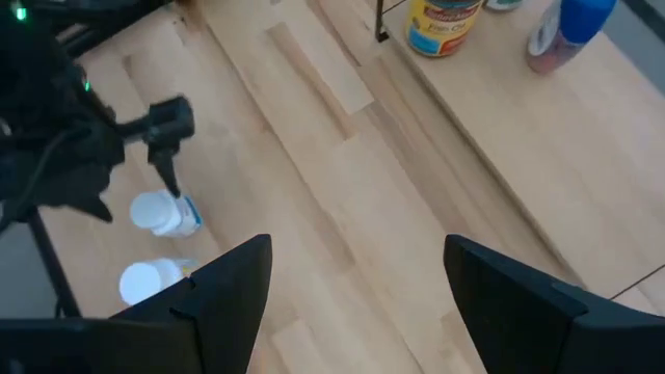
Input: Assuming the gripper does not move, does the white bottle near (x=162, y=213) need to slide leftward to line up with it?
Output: No.
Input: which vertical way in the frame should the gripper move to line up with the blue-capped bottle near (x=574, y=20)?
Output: Up.
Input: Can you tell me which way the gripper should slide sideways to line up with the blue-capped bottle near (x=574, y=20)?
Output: Right.
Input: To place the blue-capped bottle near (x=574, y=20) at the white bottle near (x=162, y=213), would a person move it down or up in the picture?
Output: Down.
